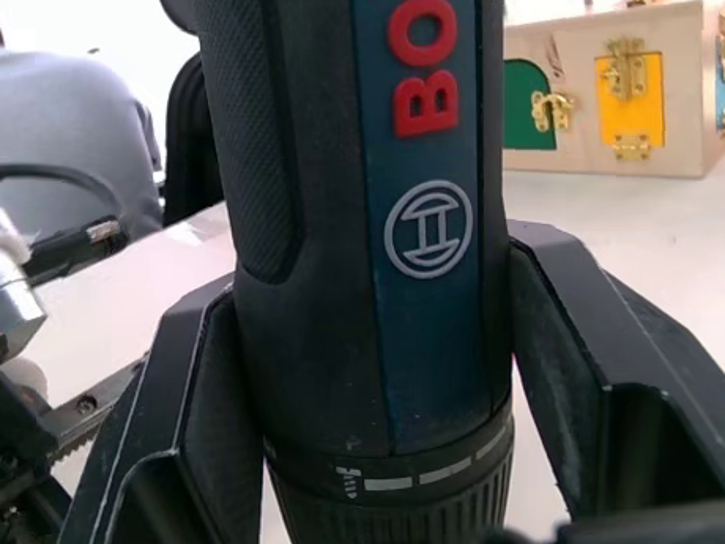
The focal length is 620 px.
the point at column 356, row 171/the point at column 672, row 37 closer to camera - The point at column 356, row 171
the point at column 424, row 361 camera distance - 75 mm
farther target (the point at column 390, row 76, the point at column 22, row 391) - The point at column 22, row 391
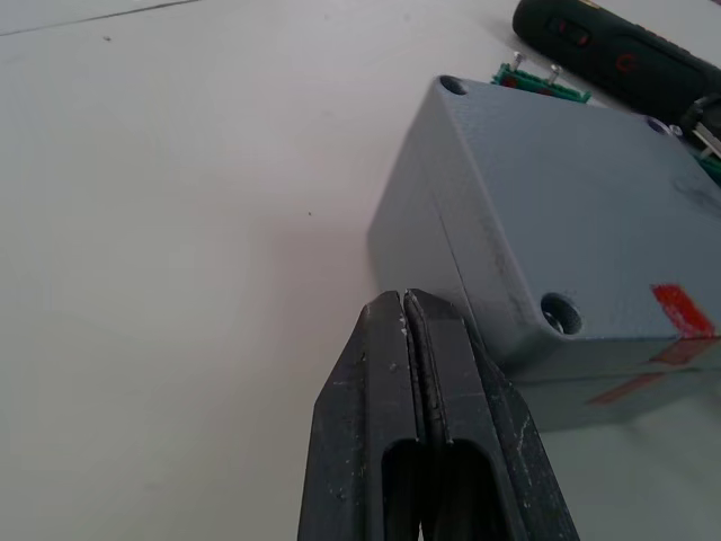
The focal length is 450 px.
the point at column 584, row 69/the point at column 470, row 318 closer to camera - The point at column 470, row 318
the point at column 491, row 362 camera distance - 72 mm
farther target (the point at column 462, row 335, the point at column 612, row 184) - The point at column 612, row 184
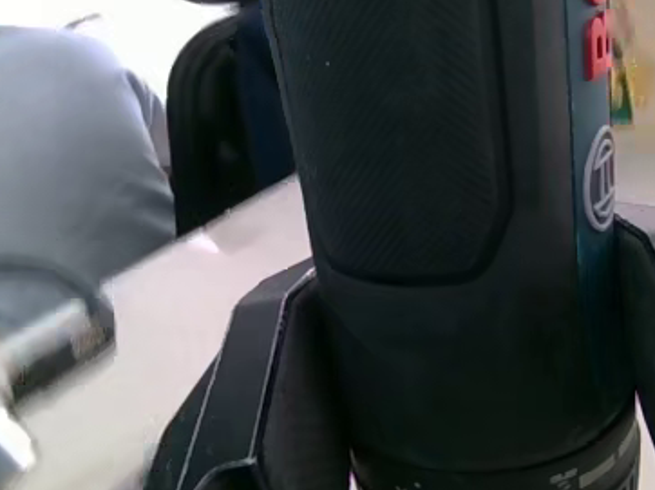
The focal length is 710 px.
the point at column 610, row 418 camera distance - 79 mm
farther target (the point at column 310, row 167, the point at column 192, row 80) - The point at column 192, row 80
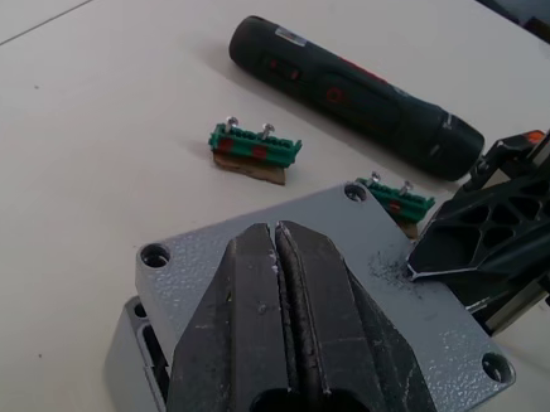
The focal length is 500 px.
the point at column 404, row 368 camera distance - 64 mm
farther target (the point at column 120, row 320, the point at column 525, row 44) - The point at column 525, row 44
